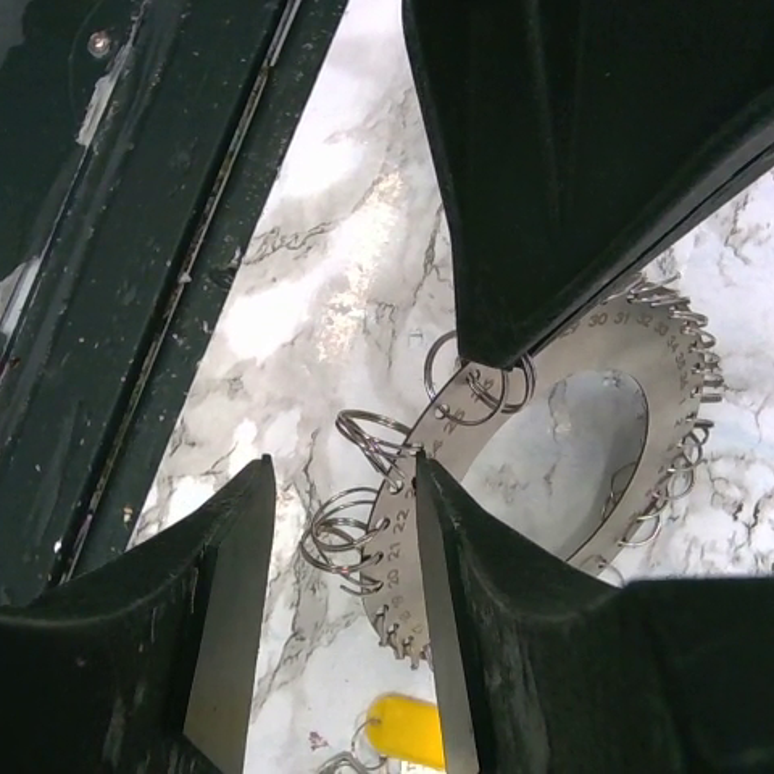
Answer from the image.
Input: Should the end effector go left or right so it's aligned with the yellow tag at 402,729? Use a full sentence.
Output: Aligning the TCP with the yellow tag at 402,729 requires a shift to the right.
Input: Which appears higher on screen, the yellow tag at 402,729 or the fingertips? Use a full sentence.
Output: In the photo, the fingertips appear higher than the yellow tag at 402,729.
